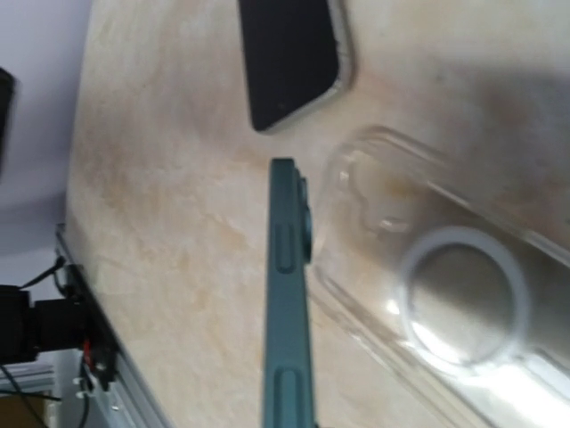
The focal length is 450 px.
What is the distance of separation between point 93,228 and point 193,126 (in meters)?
0.270

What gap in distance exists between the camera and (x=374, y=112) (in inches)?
7.52

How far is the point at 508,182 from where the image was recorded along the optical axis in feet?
0.476

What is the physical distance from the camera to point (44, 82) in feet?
1.968

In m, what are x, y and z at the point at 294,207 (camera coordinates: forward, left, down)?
(0.108, -0.003, -0.002)

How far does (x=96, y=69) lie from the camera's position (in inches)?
20.52

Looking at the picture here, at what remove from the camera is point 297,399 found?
65 millimetres

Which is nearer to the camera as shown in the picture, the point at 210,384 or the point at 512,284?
the point at 512,284

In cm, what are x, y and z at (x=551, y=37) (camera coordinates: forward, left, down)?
(13.0, -8.9, -5.8)

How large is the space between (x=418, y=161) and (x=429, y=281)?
4.7cm

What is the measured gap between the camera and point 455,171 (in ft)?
0.528

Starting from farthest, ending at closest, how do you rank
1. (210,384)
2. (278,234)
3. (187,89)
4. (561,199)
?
1. (187,89)
2. (210,384)
3. (561,199)
4. (278,234)

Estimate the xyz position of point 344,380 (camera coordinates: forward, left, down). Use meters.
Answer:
(0.205, -0.030, 0.078)

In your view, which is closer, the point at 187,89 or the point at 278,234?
the point at 278,234

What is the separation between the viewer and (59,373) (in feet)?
2.283

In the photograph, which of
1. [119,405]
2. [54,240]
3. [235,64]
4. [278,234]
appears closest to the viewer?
[278,234]

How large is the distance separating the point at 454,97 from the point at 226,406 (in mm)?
235

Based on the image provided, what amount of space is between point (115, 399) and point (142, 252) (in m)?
0.189

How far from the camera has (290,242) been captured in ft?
0.318

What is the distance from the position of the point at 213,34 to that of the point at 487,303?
9.66 inches

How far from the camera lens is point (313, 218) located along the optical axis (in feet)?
0.727

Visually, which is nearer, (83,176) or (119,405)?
(119,405)

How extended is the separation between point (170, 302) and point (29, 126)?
0.432 meters
